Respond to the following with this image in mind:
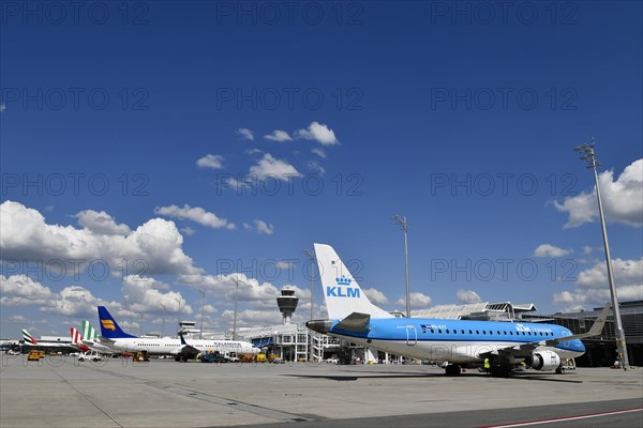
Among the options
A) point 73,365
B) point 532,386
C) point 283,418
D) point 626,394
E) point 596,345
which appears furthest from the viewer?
point 596,345

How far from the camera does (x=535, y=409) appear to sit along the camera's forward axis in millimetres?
15148

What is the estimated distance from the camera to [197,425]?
11539 millimetres

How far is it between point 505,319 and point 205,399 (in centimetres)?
6821

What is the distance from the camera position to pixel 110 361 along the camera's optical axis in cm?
7806

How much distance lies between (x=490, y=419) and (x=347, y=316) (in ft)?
51.6

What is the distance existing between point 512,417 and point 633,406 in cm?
664

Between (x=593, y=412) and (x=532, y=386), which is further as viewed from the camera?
(x=532, y=386)

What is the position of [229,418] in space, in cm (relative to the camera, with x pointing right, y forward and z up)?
(-237, 1268, -532)

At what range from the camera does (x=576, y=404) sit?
16.8m

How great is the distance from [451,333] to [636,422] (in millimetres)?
21706

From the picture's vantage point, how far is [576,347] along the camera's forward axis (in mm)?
41062

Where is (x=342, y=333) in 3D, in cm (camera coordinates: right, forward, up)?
(120, 2820, -689)

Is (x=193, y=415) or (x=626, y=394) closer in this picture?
(x=193, y=415)

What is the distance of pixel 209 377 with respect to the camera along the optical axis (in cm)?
3198

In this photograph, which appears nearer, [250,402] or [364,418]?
[364,418]

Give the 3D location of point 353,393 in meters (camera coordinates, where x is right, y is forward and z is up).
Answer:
(1.32, 20.50, -7.52)

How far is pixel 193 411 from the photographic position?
14.1 metres

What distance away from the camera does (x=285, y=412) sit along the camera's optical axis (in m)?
14.1

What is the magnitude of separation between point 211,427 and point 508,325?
3301 cm

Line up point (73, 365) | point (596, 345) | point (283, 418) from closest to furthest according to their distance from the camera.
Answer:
point (283, 418) < point (73, 365) < point (596, 345)

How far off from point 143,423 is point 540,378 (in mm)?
29638

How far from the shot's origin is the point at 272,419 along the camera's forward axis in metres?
12.6
